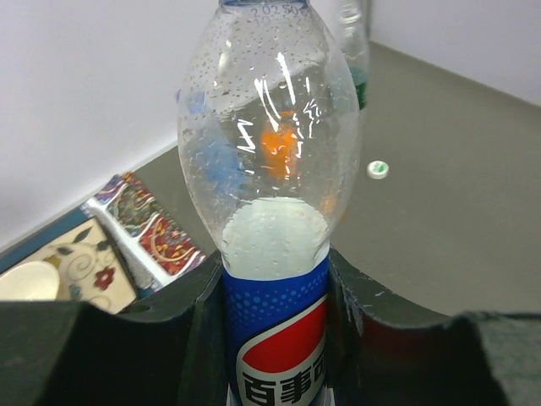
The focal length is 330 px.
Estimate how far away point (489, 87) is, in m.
0.66
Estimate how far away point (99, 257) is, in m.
0.54
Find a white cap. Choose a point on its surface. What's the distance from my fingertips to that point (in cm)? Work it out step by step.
Where the fingertips would meet: at (276, 246), depth ≈ 14.9 cm
White cap: at (378, 169), depth ≈ 56.2 cm
Forward = object depth - fingertip depth = 56.2 - 14.9 = 41.3 cm
Right of the fingertips ≈ 17.5 cm
Down from the fingertips ≈ -7.7 cm
Total distance = sqrt(forward^2 + right^2 + down^2) = sqrt(41.3^2 + 17.5^2 + (-7.7)^2) = 45.5 cm
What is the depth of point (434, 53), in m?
0.74
